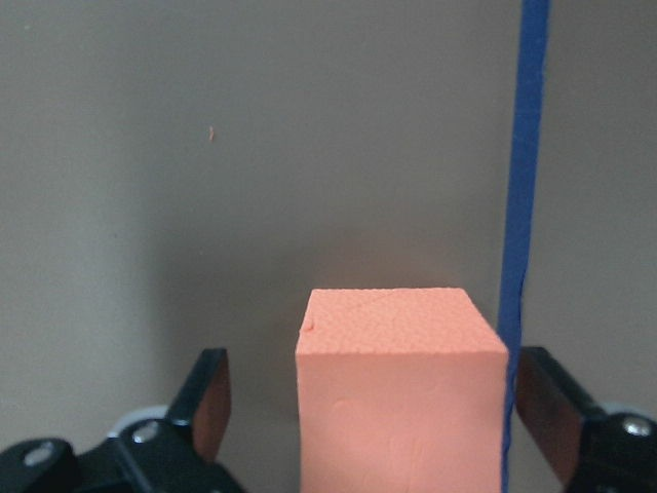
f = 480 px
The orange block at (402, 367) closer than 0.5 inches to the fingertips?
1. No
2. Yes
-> 1
